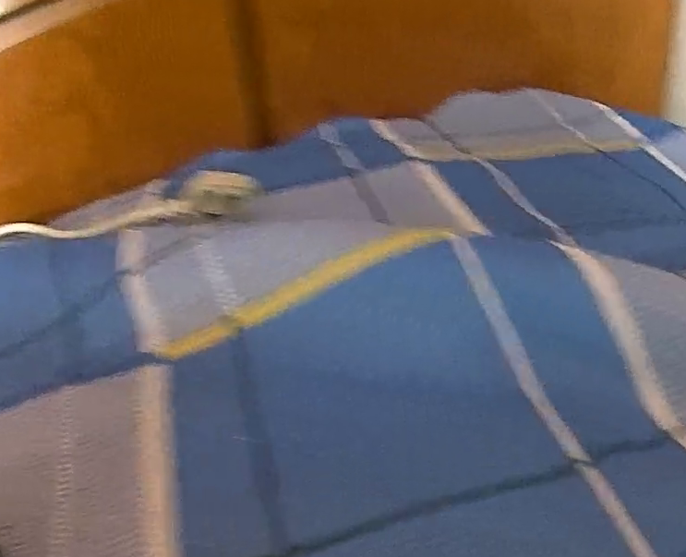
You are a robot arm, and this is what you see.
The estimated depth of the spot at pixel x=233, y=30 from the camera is 390 mm.
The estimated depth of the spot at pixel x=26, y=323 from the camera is 265 mm.
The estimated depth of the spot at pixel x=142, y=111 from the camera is 400 mm.
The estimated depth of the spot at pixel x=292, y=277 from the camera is 228 mm.
